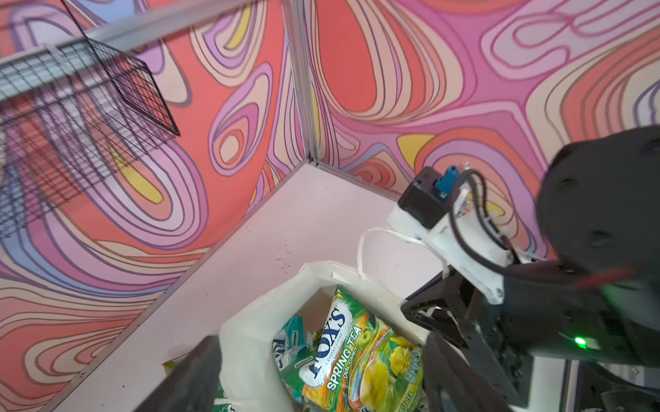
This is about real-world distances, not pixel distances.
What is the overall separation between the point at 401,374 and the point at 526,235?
0.507 metres

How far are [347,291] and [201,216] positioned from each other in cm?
44.9

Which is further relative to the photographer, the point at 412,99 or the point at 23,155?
the point at 412,99

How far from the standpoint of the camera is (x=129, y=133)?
17.60 inches

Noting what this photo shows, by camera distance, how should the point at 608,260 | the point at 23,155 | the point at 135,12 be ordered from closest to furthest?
the point at 608,260
the point at 23,155
the point at 135,12

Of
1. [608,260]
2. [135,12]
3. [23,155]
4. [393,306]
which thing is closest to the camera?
[608,260]

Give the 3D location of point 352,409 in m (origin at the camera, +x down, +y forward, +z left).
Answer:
(0.206, 0.284, -0.024)

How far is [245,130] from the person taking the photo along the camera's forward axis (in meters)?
0.652

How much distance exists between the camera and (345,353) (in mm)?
303

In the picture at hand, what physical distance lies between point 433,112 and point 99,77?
601 mm

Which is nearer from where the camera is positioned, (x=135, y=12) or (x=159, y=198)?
(x=135, y=12)

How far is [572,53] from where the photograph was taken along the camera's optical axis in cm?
39.3

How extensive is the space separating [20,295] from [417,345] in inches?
24.17

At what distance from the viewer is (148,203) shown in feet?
1.690

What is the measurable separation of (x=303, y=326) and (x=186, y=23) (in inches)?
20.28

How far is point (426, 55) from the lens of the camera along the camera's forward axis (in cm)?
50.7

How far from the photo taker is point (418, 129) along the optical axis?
24.21 inches

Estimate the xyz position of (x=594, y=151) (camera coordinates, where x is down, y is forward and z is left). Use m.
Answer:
(-0.022, 0.119, -0.115)

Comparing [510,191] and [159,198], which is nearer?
[159,198]

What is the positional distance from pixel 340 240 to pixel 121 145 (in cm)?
48.4

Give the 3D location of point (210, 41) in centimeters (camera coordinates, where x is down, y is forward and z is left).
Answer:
(-30.6, 50.2, 23.7)

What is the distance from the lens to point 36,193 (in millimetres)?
374

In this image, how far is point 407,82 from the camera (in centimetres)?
56.1
